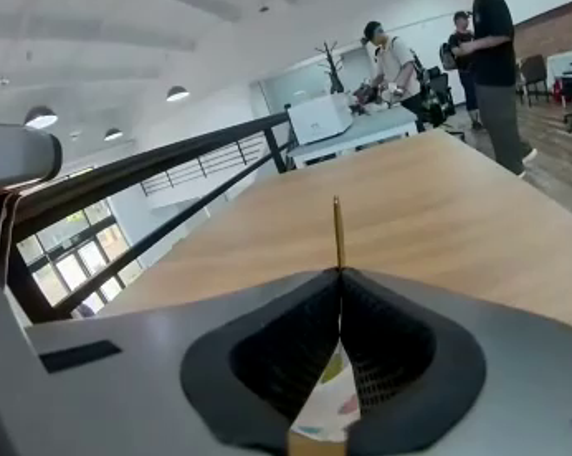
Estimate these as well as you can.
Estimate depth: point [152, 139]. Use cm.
roughly 692.9 centimeters
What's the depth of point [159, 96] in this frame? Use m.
roughly 6.209 meters
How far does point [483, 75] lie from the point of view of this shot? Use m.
roughly 1.119 meters
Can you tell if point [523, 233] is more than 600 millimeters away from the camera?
no
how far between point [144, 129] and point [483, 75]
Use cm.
roughly 824.0 centimeters
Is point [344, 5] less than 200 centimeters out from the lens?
no
